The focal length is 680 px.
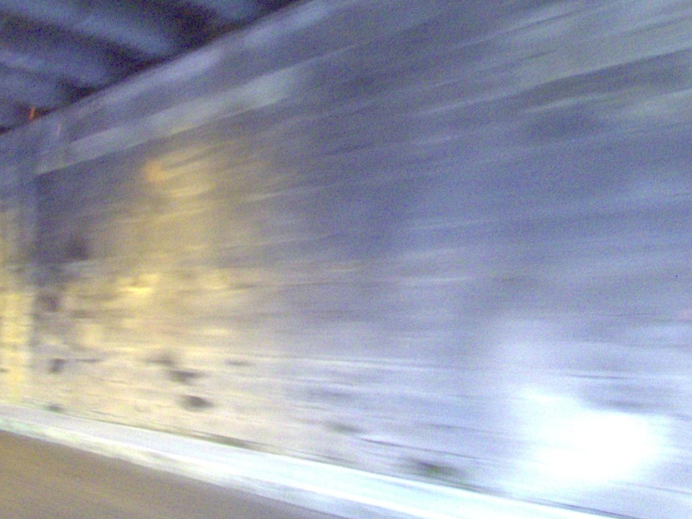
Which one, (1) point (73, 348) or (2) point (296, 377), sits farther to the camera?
(1) point (73, 348)

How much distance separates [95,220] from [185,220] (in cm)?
206

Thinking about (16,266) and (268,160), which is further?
(16,266)

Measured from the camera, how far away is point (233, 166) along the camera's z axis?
708cm

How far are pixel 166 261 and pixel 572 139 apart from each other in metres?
4.87

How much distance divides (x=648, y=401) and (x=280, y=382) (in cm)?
335

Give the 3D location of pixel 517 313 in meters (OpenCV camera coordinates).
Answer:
(1.20, 0.37, 4.75)

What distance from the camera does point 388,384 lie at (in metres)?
5.44

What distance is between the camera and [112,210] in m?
8.71

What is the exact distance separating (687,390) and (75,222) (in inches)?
310

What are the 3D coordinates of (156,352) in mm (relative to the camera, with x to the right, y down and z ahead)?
(-2168, 1038, 7804)

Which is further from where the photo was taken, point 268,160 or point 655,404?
point 268,160

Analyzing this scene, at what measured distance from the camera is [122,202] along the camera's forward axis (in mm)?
8527

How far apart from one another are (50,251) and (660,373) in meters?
8.35

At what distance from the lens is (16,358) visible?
10513 mm

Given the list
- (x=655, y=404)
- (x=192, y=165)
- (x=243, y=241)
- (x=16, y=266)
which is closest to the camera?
(x=655, y=404)

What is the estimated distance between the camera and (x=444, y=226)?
5225 millimetres

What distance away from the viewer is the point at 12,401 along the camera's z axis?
1049 cm

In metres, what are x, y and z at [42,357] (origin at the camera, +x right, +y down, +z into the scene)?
(-4.32, 1.37, 9.79)

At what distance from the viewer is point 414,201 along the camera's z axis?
549 cm

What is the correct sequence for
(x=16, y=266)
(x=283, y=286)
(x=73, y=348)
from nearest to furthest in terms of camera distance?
(x=283, y=286)
(x=73, y=348)
(x=16, y=266)

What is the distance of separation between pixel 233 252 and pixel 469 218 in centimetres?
279

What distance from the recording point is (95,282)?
889 centimetres
